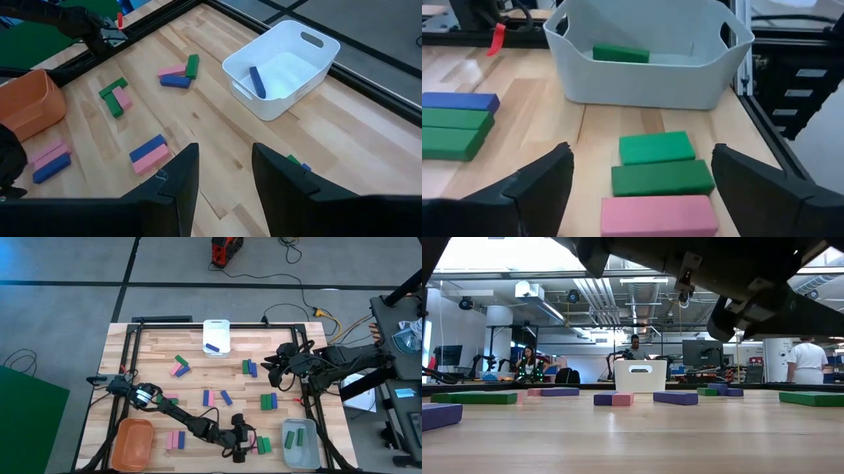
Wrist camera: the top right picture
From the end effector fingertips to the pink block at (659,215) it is 62 millimeters.
